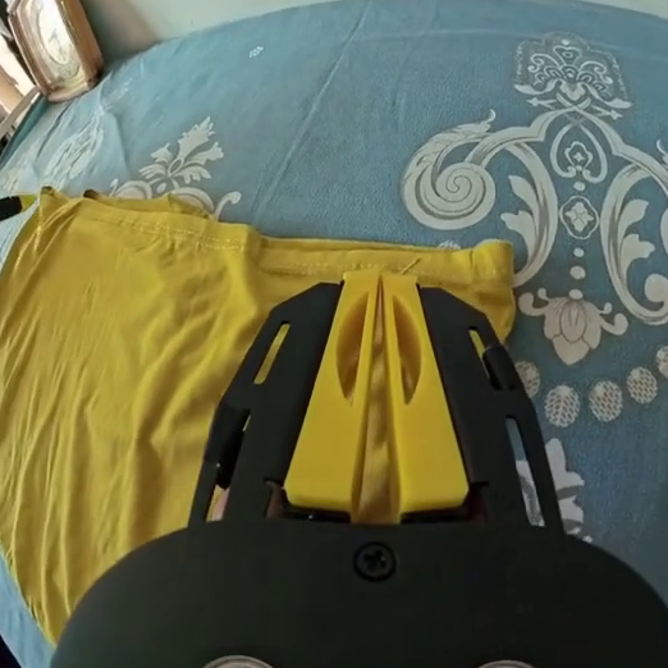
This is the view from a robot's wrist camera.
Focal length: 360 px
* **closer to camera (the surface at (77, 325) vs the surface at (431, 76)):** The surface at (431, 76)
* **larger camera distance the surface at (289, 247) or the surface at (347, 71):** The surface at (347, 71)
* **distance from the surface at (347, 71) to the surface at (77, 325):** 455 mm
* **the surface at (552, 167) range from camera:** 249 mm
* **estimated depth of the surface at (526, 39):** 299 mm
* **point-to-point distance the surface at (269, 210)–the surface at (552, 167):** 269 mm
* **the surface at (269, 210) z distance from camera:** 339 mm
